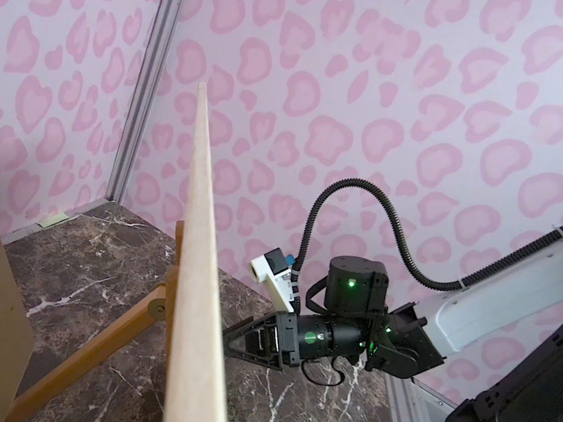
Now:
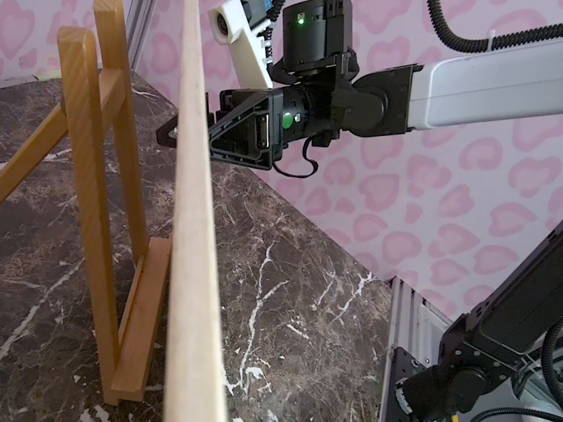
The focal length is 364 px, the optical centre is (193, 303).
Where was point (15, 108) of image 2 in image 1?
[28, 259]
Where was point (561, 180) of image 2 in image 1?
hidden
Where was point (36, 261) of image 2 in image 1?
[68, 409]
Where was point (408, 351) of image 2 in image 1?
out of view
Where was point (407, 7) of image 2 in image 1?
[350, 145]
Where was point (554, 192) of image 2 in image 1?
hidden
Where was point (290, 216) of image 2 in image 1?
hidden
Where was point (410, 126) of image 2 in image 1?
moved
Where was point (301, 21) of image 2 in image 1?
moved
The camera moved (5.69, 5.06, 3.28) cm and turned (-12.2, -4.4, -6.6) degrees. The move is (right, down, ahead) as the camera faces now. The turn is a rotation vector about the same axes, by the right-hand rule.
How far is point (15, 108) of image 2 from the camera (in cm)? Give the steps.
Same point in image 1: (28, 259)
Lens distortion: small, but non-square pixels can throw off triangulation
Estimated depth ≈ 52.2 cm
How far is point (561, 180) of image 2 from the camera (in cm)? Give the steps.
Same point in image 1: hidden, so can't triangulate
Estimated depth ≈ 59.5 cm
